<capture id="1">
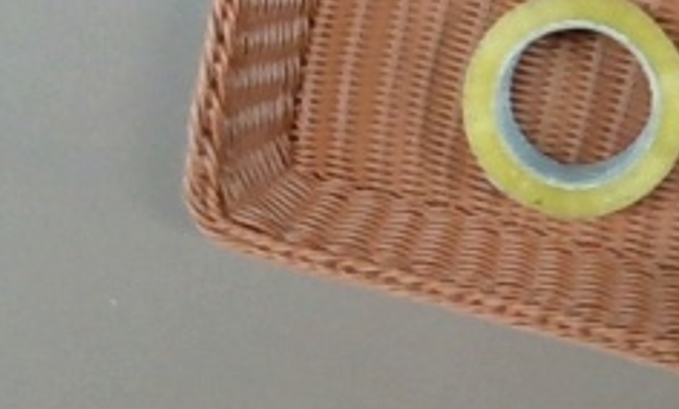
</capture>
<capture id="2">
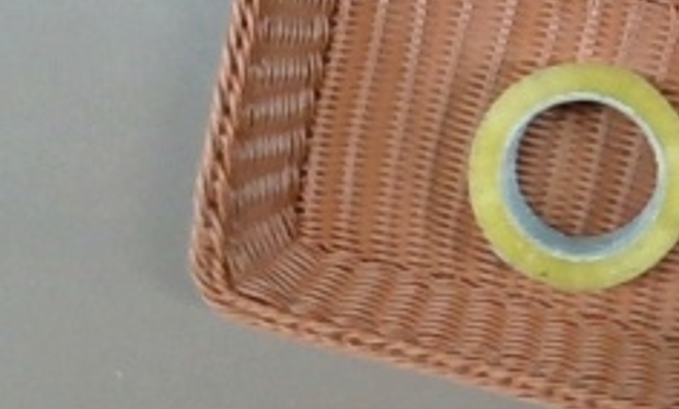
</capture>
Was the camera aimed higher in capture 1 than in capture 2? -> no
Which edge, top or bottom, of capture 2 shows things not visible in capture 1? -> top
